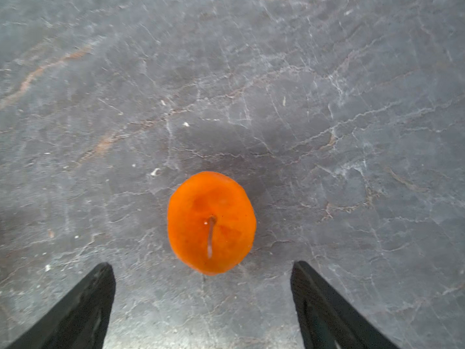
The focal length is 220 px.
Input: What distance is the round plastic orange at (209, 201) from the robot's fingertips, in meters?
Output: About 0.047m
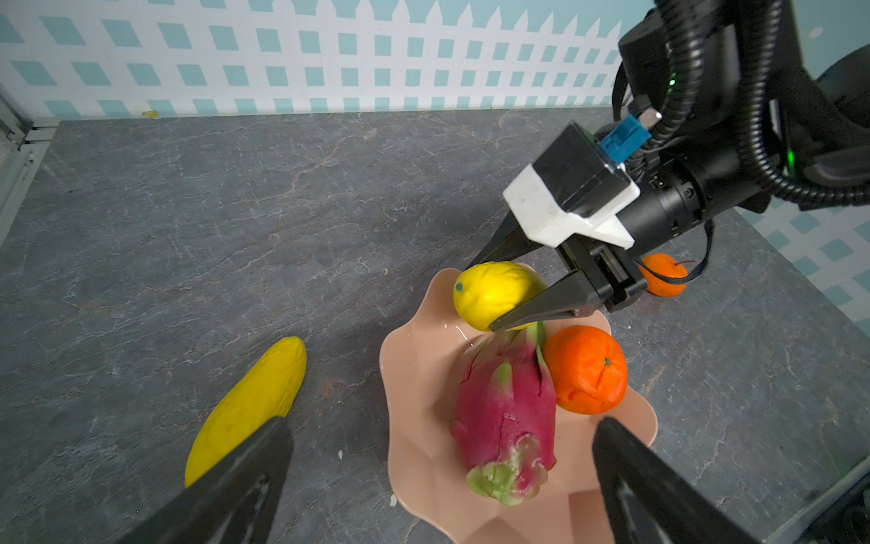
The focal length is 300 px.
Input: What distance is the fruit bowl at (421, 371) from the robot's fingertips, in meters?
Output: About 0.213m
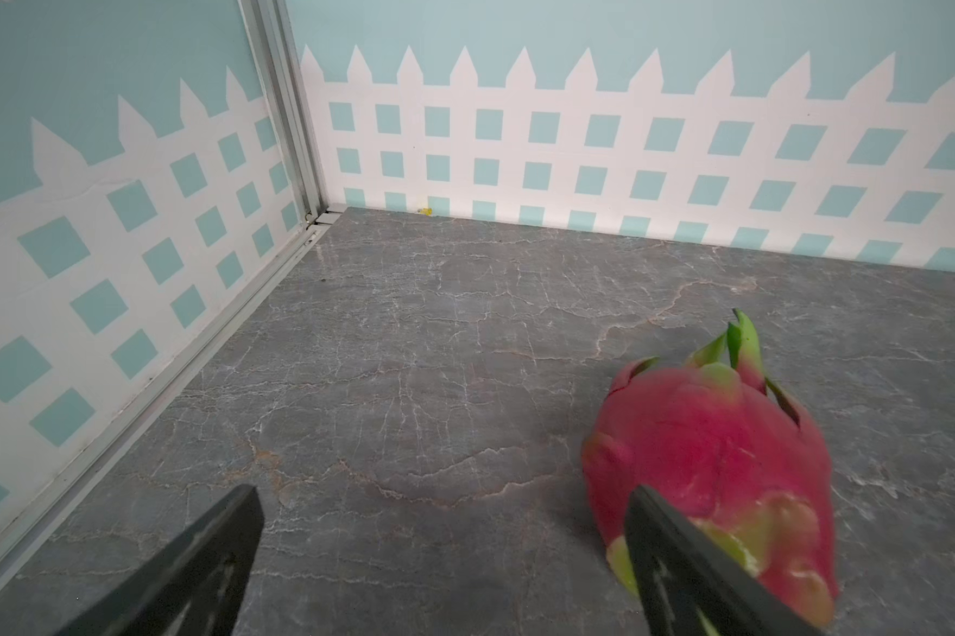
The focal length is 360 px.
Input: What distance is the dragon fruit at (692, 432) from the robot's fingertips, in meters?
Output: About 0.104m
